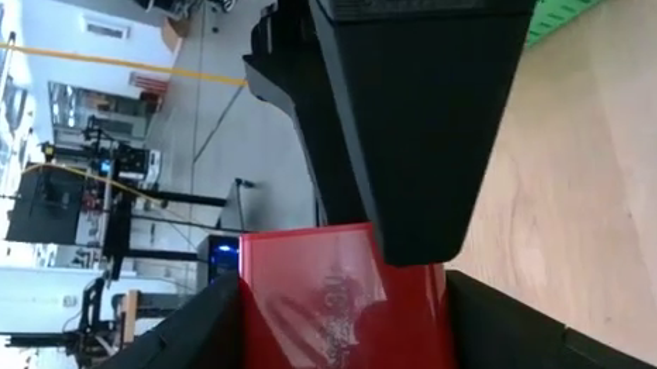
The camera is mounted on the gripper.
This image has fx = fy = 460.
### What's the z-distance of the point at <233, 168> from the camera?
368.4 cm.

### Estimate the distance from the camera to the point at <396, 280>.
9.2 cm.

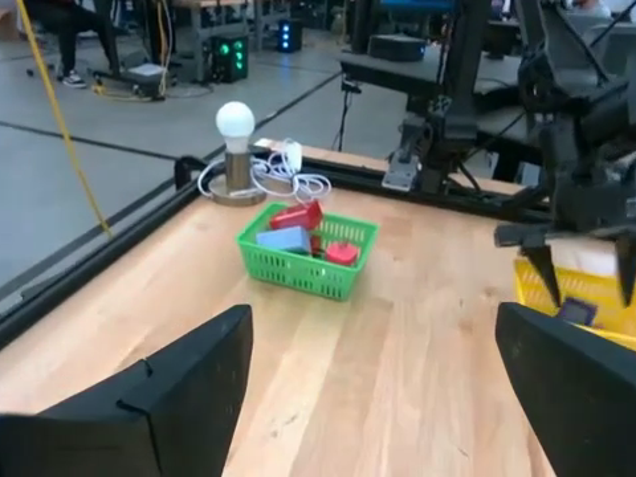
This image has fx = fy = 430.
### What's the z-distance of the point at <276, 443> from the camera?
35.3 cm.

### Estimate the distance from the camera to the point at <575, 54>.
46.4 cm.

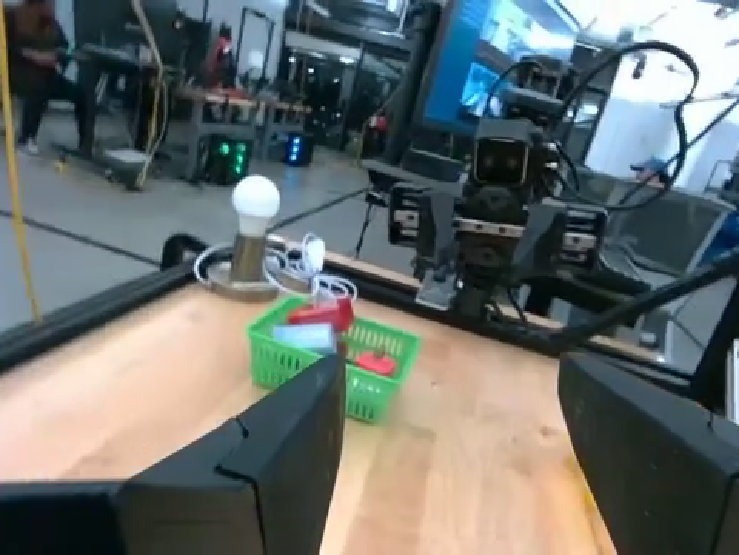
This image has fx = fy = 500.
### What's the z-distance of the point at <371, 282> from the camera?
79.1 cm.

### Estimate the distance from the camera to the point at <302, 386>.
8.9 cm.

